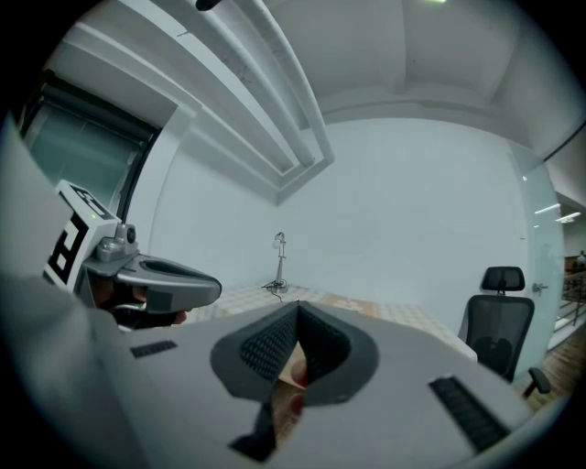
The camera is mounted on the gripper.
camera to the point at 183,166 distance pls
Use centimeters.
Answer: 57.2 centimeters.
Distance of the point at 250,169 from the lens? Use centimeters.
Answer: 100.4 centimeters.
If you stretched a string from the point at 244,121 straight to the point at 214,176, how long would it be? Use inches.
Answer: 19.2 inches.
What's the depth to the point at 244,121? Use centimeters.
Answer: 80.8 centimeters.
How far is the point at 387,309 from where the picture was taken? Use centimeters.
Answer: 68.0 centimeters.
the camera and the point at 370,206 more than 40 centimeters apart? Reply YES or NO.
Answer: YES.
